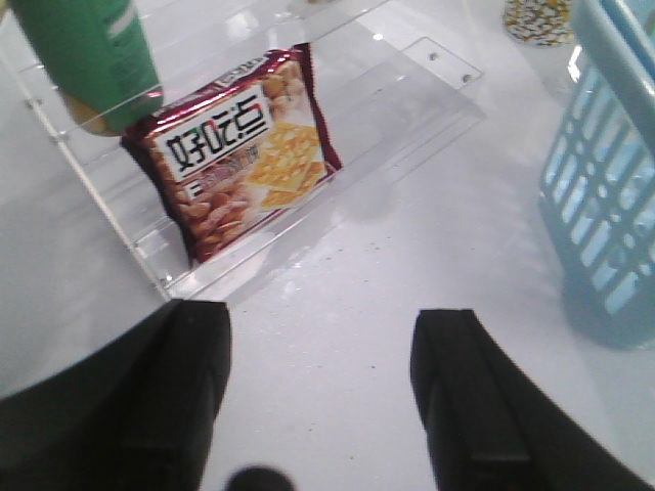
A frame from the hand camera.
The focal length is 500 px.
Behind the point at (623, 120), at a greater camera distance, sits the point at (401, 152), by 18.4 cm.
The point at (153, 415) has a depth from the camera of 7.8 cm.
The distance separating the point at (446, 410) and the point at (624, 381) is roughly 33.1 cm.
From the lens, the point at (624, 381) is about 34.8 cm away.
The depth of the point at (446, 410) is 8.4 cm.
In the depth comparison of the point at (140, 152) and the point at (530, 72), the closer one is the point at (140, 152).
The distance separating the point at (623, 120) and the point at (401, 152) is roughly 20.8 cm.
